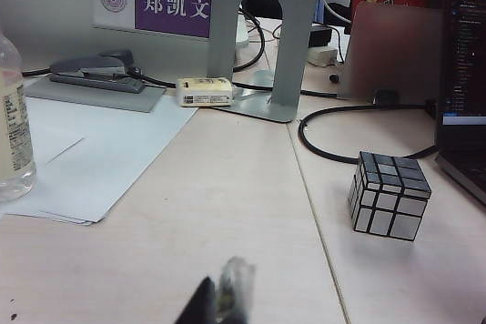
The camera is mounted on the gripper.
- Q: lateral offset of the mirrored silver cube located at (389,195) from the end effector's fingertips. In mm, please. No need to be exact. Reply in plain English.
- The TCP must translate sideways to align with the mirrored silver cube located at (389,195), by 126 millimetres right.
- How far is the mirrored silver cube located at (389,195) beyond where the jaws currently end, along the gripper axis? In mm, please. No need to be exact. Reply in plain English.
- The fingertips would draw level with the mirrored silver cube located at (389,195) after a forward move of 227 millimetres.
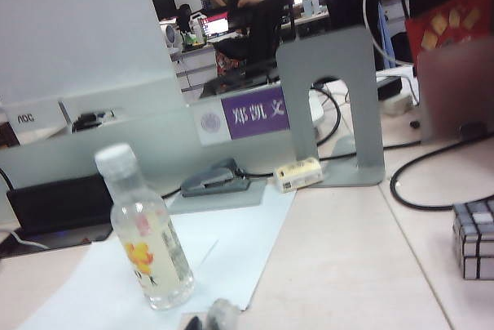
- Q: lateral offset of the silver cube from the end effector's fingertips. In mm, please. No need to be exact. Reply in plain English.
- The TCP must translate sideways to align with the silver cube, by 237 millimetres right.
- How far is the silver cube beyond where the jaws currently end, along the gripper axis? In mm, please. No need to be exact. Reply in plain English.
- The fingertips would draw level with the silver cube after a forward move of 223 millimetres.
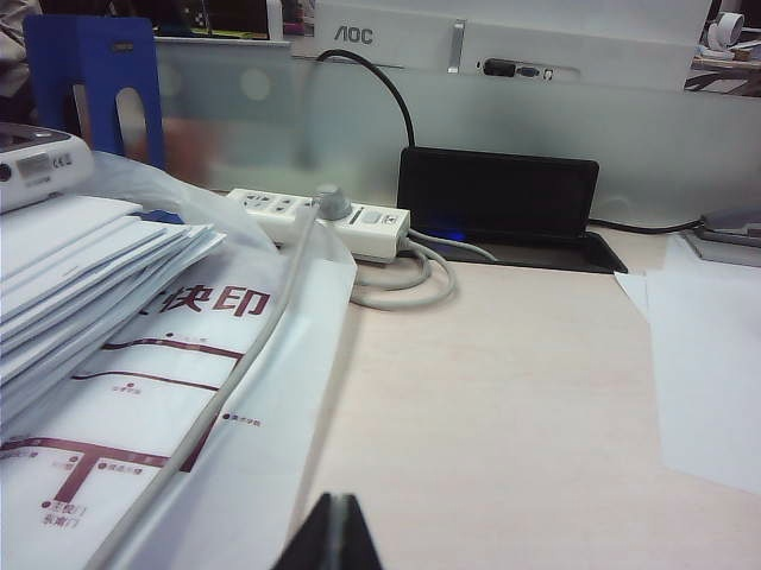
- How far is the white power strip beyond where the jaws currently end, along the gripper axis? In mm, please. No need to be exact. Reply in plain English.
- The fingertips would draw level with the white power strip after a forward move of 400 millimetres.
